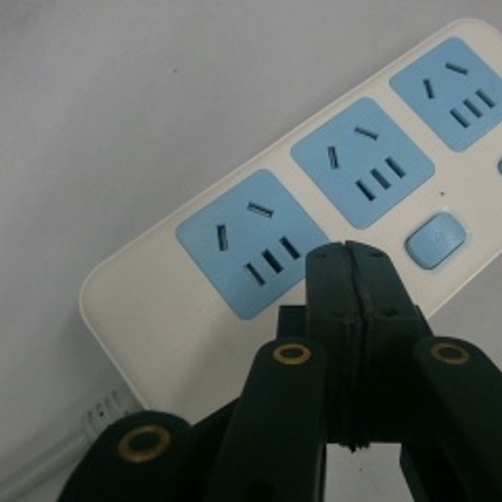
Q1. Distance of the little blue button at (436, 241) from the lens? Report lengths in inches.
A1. That's 5.3 inches.

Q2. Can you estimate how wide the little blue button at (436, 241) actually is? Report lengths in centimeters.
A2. I'd say 1.2 centimeters.

